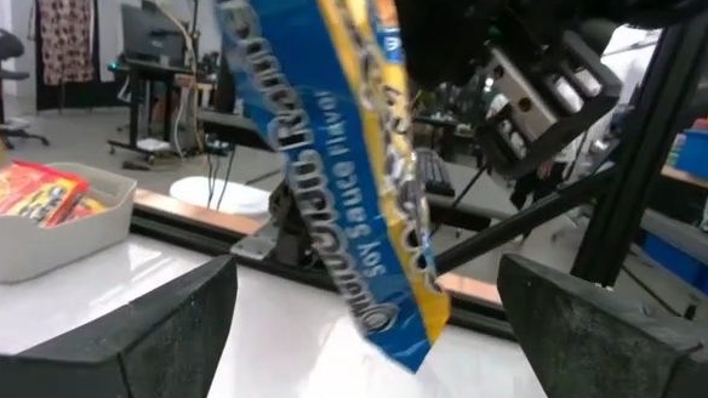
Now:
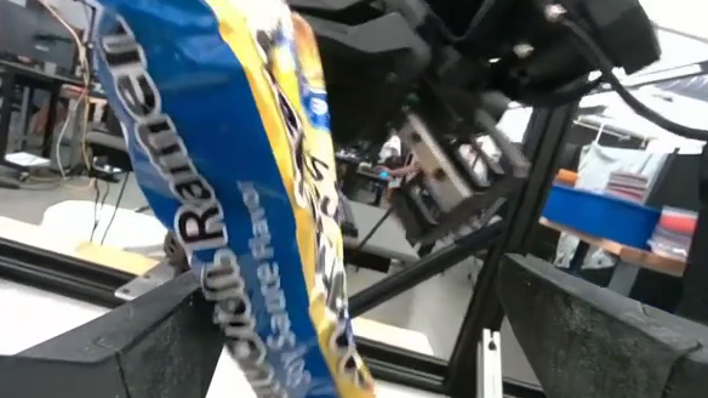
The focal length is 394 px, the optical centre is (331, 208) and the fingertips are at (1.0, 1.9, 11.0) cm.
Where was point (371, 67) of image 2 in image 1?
[451, 5]
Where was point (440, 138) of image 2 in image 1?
[525, 69]
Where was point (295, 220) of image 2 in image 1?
[362, 121]
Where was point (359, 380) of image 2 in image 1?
[430, 281]
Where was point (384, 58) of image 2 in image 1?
out of view
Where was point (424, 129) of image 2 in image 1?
[507, 60]
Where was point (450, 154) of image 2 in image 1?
[536, 84]
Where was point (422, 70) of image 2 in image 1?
out of view
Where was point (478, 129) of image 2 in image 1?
[565, 52]
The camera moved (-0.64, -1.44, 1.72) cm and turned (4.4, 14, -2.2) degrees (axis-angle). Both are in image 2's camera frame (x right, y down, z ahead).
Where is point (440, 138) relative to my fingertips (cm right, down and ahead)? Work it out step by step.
Same point in image 1: (525, 69)
Lens distortion: small
Without the rotation = (525, 69) rotated by (-4.4, -14, 2.2) degrees = (417, 117)
Parallax in x = 417 - 440 = -23 px
Pixels from centre = 417 - 331 = 86 px
Depth = (focal length * move right - pixels from centre * move ahead) / parallax = (394 * (-0.64) - 86 * 1.72) / (-23) = (-252.16 - 147.92) / (-23) = -400.08 / (-23) = 17.4 cm
Right of the camera = (x - centre x) * depth / focal length = (440 - 331) * 17.4 / 394 = 4.8 cm
Down from the camera = (y - centre y) * depth / focal length = (138 - 208) * 17.4 / 394 = -3.1 cm
Offset = (right, down, depth) - fingertips = (4.8, -3.1, 17.4) - (1.0, 1.9, 11.0) = (3.8, -5.0, 6.4) cm
Between the fingers? no
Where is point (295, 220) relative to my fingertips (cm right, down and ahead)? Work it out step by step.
Same point in image 1: (362, 121)
Lens distortion: small
Without the rotation = (362, 121) rotated by (-4.4, -14, 2.2) degrees = (268, 151)
Parallax in y = 151 - 220 = -69 px
Pixels from centre = 151 - 208 = -57 px
Depth = (focal length * move down - pixels from centre * move ahead) / parallax = (394 * (-1.44) - (-57) * 1.72) / (-69) = (-567.36 - (-98.04)) / (-69) = -469.32 / (-69) = 6.8 cm
Right of the camera = (x - centre x) * depth / focal length = (295 - 331) * 6.8 / 394 = -0.6 cm
Down from the camera = (y - centre y) * depth / focal length = (220 - 208) * 6.8 / 394 = 0.2 cm
Offset = (right, down, depth) - fingertips = (-0.6, 0.2, 6.8) - (1.0, 1.9, 11.0) = (-1.6, -1.7, -4.2) cm
Between the fingers? no
